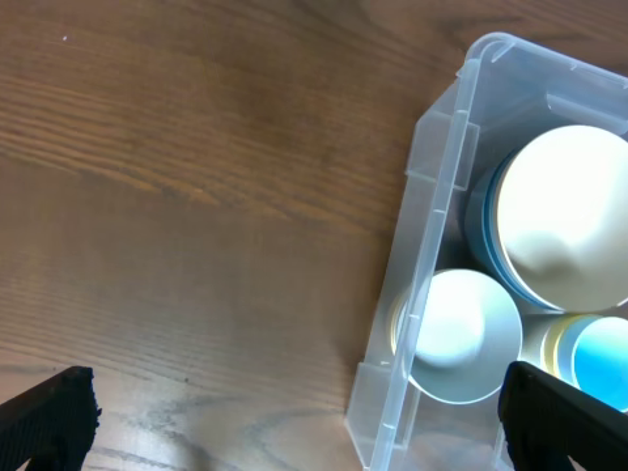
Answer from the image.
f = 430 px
(1) the depth at point (504, 161)? A rough figure will do.
Solution: About 397 mm.
(2) what is distance of point (442, 327) to the camera
A rough figure will do.
Solution: About 438 mm.
(3) Can you measure point (504, 161) to point (293, 373)? A rough figure will do.
Solution: About 286 mm.
